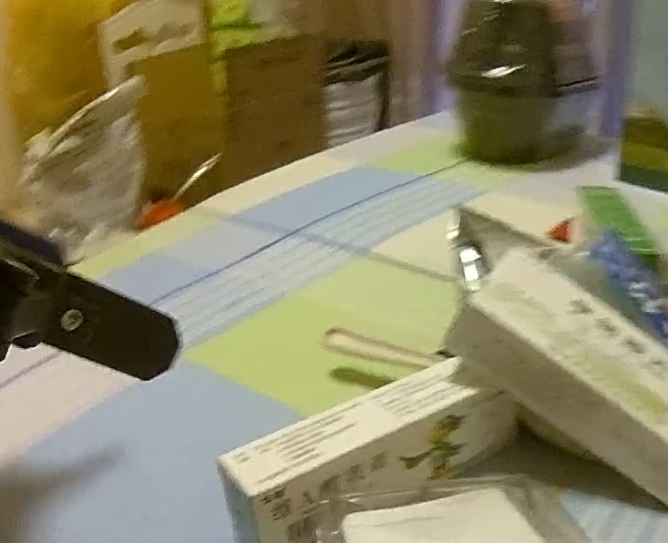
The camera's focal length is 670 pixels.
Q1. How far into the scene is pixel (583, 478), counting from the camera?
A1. 256 millimetres

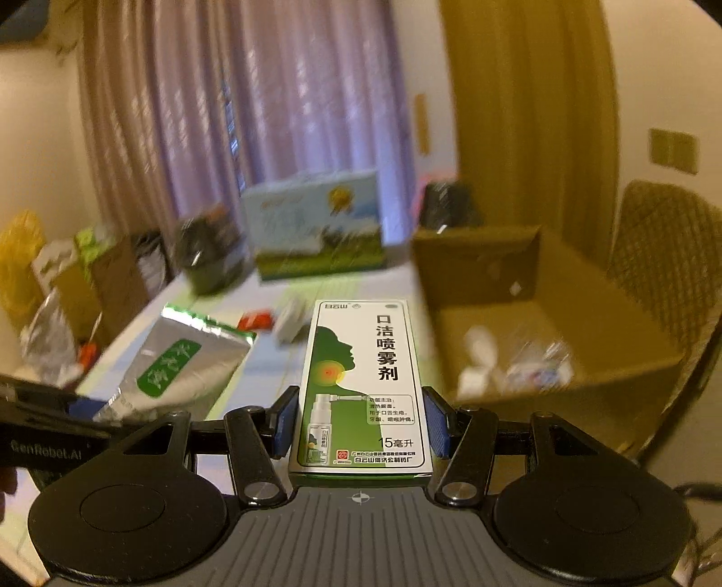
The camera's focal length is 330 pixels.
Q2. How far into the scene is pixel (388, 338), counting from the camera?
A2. 156 millimetres

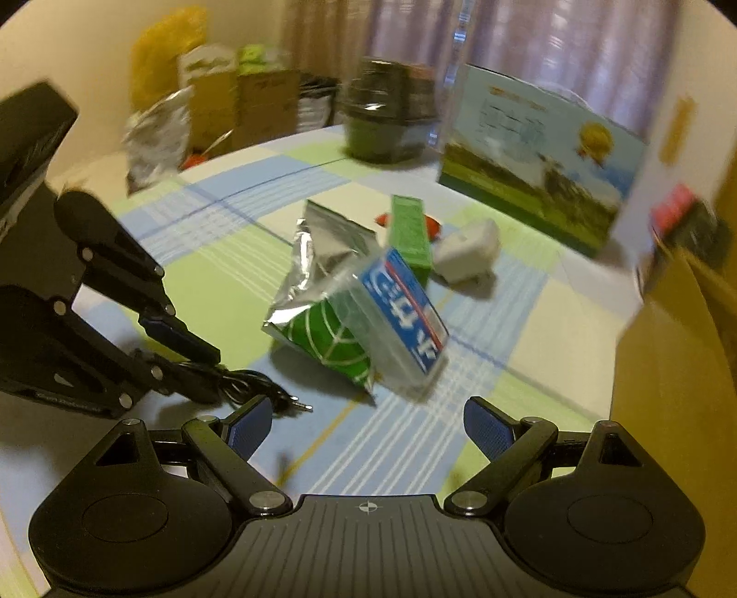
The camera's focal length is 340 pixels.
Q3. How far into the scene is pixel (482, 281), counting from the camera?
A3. 334 millimetres

